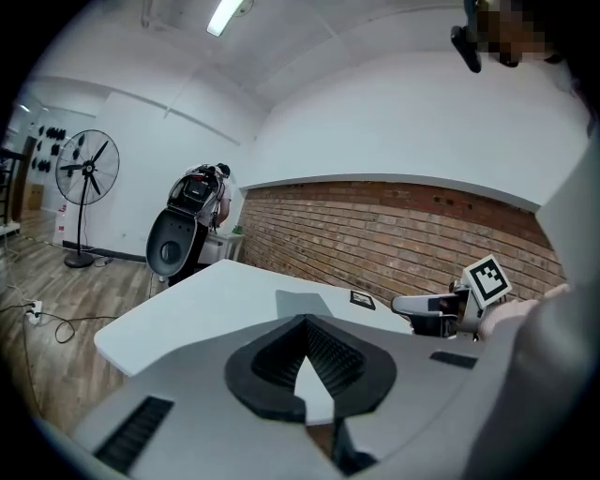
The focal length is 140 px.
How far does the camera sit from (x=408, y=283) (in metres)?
0.635

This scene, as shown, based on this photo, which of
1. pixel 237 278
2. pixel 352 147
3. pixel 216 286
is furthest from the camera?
pixel 352 147

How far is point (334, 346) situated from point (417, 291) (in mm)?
805

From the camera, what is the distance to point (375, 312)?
1.625 ft

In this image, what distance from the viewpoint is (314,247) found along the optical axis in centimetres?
108.9

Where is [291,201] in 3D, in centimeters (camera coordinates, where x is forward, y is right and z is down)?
(138.5, -11.3, -40.4)

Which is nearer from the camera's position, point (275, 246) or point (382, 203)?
point (382, 203)

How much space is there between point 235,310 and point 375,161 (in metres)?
0.977

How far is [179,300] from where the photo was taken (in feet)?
0.806

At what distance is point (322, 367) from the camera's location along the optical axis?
0.080m

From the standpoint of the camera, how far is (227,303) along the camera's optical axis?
315mm

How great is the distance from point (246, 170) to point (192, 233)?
152.5 centimetres

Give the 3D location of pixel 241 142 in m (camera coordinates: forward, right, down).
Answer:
(1.977, -1.016, -1.642)

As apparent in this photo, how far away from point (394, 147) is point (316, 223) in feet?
2.471

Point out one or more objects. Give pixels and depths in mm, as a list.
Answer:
- notebook [300,303]: 437 mm

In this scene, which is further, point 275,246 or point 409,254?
point 275,246

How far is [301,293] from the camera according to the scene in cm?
51.7

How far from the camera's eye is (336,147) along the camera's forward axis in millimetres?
940
